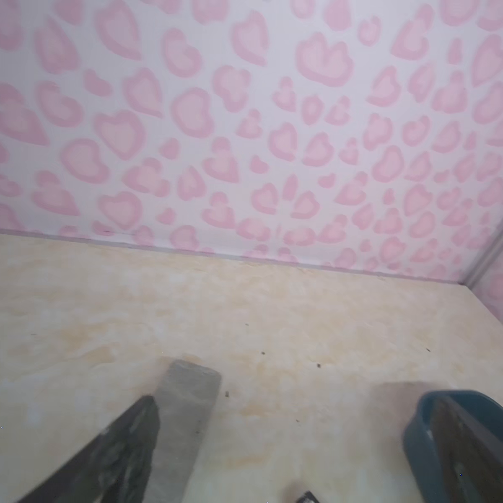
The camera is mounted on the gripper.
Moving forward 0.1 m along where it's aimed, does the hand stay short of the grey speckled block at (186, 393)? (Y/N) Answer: Y
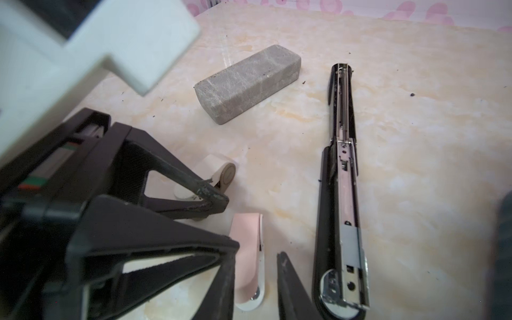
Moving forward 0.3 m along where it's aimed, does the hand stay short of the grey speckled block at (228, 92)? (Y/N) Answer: N
